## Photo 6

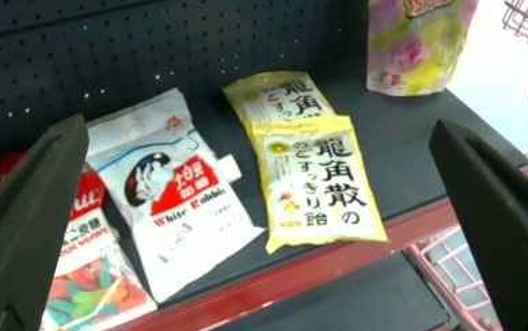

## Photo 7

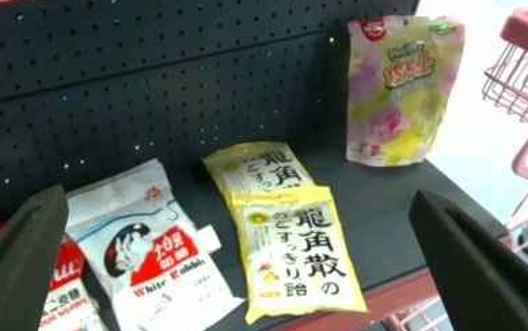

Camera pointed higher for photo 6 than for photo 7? no
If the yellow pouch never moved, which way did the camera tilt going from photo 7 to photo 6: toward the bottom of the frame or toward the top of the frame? toward the bottom of the frame
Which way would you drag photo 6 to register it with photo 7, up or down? down
